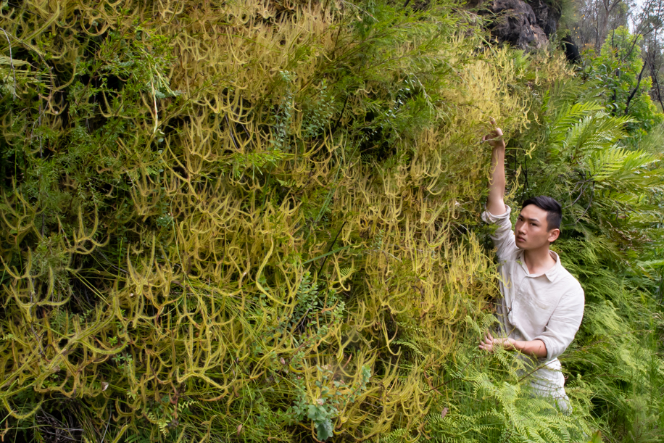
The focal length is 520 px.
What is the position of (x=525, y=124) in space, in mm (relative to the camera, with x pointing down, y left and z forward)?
(-760, -1548, 4098)

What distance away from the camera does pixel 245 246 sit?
2.10 m

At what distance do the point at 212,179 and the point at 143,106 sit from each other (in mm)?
386

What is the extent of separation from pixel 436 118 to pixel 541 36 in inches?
216

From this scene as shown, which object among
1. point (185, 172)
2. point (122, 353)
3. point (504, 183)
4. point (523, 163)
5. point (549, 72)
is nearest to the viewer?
point (122, 353)

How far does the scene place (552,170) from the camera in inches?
186

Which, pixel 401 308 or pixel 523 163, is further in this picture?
pixel 523 163

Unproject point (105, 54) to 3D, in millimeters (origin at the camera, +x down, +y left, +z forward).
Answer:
(-631, 860, 2110)

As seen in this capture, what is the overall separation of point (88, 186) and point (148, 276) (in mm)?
482

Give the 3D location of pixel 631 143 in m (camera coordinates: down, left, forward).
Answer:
(-1.12, -4.35, 7.33)

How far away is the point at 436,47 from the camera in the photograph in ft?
10.1

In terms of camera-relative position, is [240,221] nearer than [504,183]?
Yes

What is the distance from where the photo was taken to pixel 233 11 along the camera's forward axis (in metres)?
2.61

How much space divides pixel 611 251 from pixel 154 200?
4388 mm

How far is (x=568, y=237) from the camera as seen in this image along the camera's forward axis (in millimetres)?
4908

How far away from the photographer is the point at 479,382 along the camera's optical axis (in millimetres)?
2291

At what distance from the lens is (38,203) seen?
6.05 feet

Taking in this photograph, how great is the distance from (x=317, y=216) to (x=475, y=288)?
1100mm

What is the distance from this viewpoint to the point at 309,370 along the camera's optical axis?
1804mm

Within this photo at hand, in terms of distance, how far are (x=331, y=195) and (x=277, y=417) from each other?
1080 millimetres

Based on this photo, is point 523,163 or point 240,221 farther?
point 523,163

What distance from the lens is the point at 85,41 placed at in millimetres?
2169

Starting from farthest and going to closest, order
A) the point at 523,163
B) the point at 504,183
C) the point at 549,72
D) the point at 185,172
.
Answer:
the point at 549,72 → the point at 523,163 → the point at 504,183 → the point at 185,172
